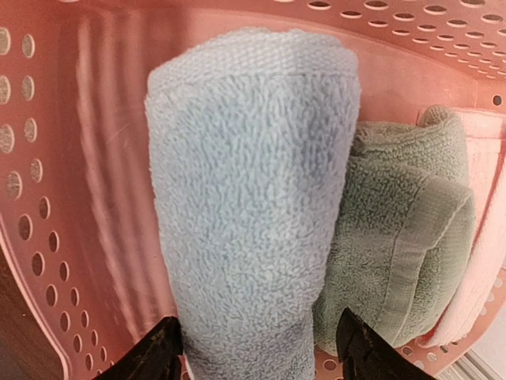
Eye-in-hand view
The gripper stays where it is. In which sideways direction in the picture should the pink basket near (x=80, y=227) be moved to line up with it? right
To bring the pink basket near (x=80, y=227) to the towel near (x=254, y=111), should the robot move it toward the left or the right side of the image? right
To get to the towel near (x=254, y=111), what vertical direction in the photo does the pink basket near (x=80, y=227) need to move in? up
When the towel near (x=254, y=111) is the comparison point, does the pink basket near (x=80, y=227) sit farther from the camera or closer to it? farther
